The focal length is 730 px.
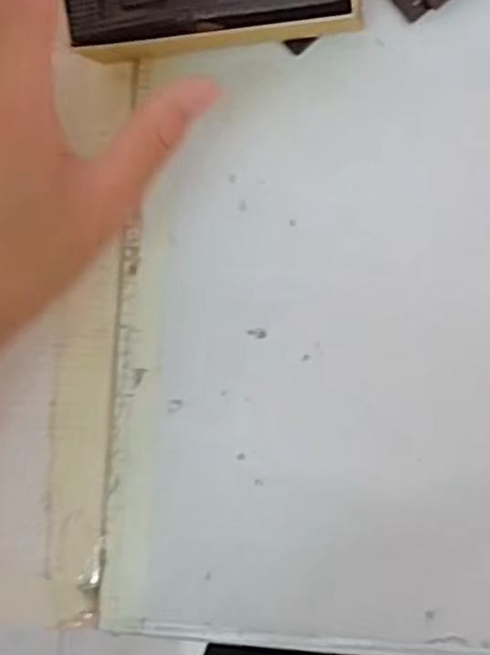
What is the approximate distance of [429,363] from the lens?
288 millimetres

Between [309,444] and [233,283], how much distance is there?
72 millimetres

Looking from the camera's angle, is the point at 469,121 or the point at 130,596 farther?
the point at 130,596

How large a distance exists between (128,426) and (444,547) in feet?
0.448

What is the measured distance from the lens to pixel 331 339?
0.295 meters

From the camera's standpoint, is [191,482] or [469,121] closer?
[469,121]

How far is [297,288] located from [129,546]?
0.125 metres

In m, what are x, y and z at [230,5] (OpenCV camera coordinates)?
(-0.006, -0.121, 0.266)

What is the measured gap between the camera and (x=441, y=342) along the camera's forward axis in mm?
287

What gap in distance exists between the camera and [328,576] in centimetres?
30.1

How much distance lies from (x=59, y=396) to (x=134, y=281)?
56 millimetres

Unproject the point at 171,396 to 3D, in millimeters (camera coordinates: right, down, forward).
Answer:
(-29, 27, 311)

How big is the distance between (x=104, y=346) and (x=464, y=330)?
0.487 ft

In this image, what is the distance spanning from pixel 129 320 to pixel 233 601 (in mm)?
121

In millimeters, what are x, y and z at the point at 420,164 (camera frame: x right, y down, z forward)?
(70, -65, 281)

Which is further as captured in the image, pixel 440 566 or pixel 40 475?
pixel 40 475

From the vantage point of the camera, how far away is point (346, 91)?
288mm

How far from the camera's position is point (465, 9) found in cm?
27.4

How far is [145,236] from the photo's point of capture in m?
0.310

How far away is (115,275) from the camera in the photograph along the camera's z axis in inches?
12.32

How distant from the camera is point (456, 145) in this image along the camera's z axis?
10.87 inches
